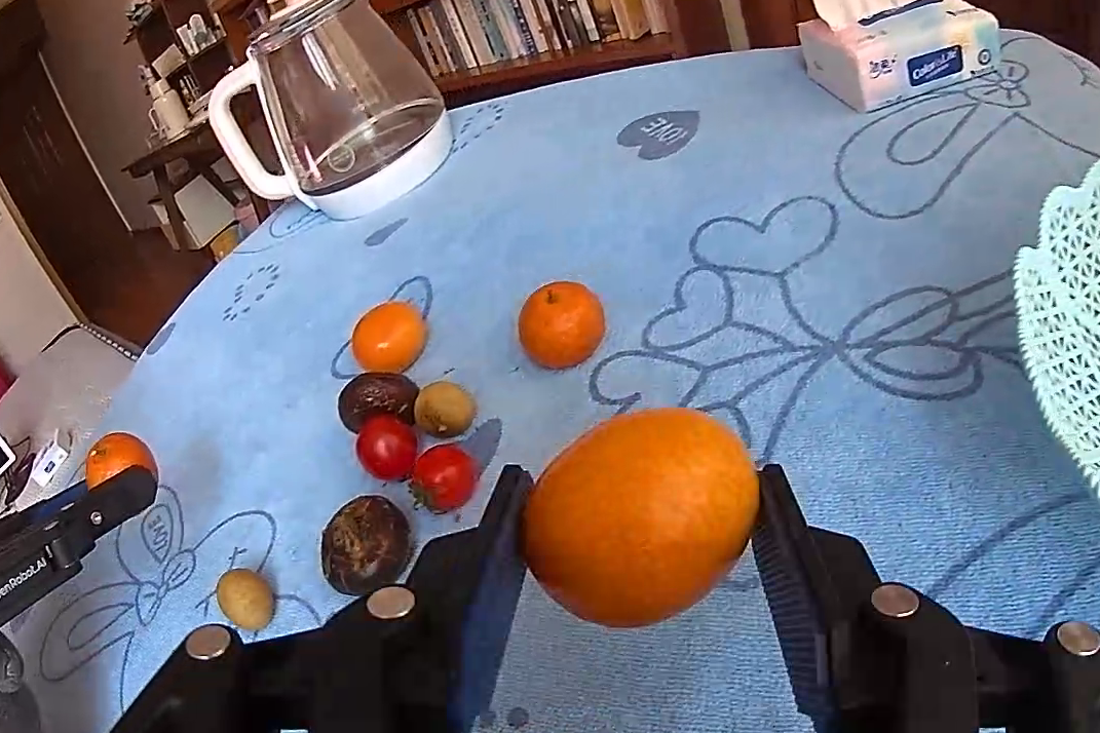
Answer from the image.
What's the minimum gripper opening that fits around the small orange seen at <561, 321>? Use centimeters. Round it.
about 4 cm
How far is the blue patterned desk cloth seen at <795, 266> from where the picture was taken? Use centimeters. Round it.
about 29 cm
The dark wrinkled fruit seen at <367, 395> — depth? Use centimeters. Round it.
about 26 cm
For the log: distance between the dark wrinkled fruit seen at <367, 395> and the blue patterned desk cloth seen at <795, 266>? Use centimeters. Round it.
about 21 cm
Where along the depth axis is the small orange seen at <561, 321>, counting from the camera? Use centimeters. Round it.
about 27 cm
